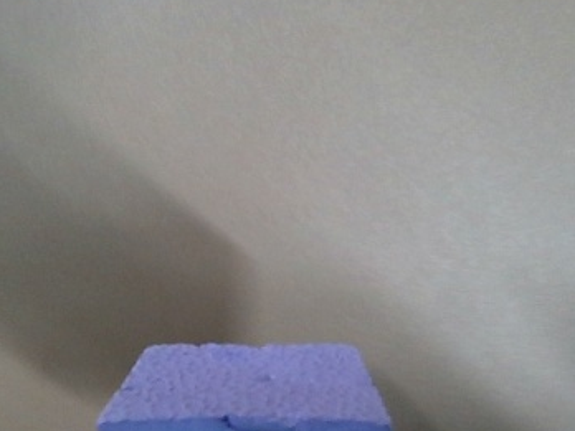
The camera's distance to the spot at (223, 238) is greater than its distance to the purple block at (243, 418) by 12 cm.
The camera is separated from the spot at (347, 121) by 23 cm.
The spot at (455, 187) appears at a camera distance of 24 cm.
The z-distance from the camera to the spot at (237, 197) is 24 cm.
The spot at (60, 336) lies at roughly 24 cm from the camera.
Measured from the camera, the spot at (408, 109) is 24 cm away.
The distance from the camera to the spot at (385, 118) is 24 cm.
